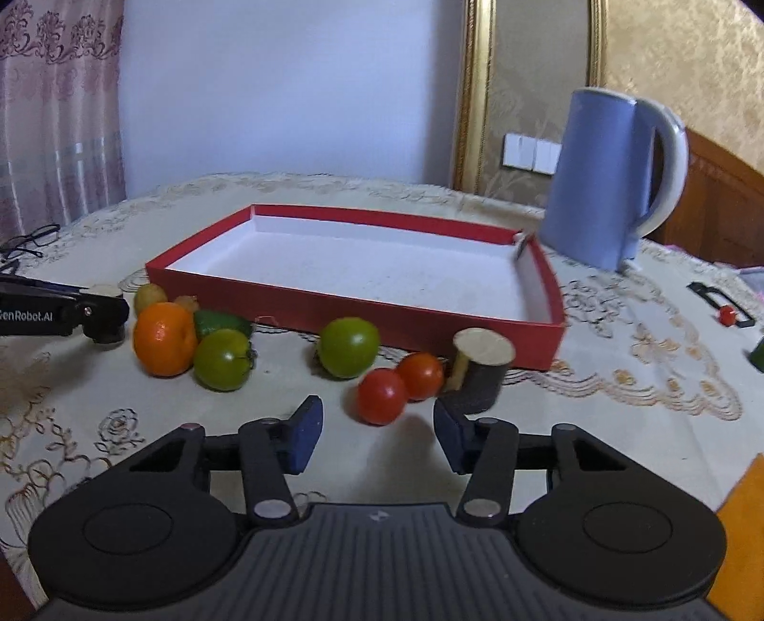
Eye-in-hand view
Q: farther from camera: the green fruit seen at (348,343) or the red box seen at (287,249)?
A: The red box is the farther one.
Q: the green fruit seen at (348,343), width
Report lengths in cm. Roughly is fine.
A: 3cm, roughly.
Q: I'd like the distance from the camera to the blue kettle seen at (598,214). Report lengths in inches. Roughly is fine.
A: It's 15in away.
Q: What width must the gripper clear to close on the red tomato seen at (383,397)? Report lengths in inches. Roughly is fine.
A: Approximately 1in.
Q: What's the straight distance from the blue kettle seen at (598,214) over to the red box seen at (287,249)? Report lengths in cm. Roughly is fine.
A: The distance is about 38cm.
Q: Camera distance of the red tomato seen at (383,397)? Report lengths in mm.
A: Roughly 169mm from the viewpoint.
